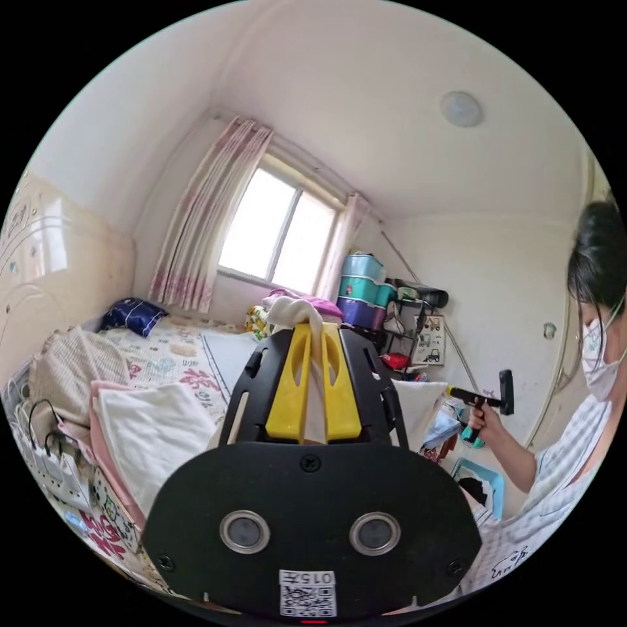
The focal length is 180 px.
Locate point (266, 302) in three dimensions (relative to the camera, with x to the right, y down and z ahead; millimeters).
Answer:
(-509, -194, 1926)

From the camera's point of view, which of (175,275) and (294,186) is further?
(294,186)

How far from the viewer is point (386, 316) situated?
2.783m

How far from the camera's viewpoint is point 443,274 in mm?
2487

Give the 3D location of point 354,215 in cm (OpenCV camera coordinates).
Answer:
(70.5, -181.5, 283.6)

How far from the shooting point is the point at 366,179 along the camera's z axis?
2421 mm

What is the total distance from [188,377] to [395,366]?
2.431 metres

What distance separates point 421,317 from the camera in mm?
2285

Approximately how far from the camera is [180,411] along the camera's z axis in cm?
39.2

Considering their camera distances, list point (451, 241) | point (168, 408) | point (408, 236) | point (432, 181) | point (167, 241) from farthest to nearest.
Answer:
point (408, 236) > point (451, 241) > point (432, 181) > point (167, 241) > point (168, 408)

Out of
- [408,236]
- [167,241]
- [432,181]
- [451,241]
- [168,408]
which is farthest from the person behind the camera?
[408,236]

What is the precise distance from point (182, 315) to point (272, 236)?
1650 millimetres

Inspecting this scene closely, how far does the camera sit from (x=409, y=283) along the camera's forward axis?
2.711 meters

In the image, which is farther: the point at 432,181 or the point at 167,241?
the point at 432,181

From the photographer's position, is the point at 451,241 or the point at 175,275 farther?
the point at 451,241

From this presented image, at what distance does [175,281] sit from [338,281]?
2.293 meters

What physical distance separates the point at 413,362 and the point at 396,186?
2.797 meters

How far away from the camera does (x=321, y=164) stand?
230.4 centimetres

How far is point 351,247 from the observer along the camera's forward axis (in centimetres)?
301.5

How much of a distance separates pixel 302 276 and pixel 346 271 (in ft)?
2.403

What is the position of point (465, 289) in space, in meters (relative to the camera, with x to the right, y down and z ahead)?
(2.281, -0.470, 2.197)

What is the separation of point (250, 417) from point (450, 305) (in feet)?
10.251

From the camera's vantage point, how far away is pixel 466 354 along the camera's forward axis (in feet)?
6.782
